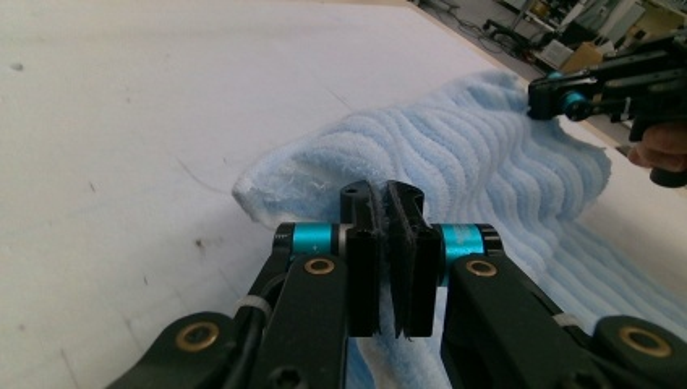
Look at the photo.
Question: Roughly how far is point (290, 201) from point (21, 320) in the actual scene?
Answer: ~105 mm.

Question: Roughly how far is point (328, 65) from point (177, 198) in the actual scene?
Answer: ~211 mm.

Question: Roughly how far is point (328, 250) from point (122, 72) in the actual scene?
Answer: ~224 mm.

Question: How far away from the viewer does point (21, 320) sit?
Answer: ~122 mm.

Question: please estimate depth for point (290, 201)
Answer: ~112 mm.

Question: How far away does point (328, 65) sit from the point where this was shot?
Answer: ~333 mm.

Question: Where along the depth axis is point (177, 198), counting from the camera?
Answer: ~177 mm.

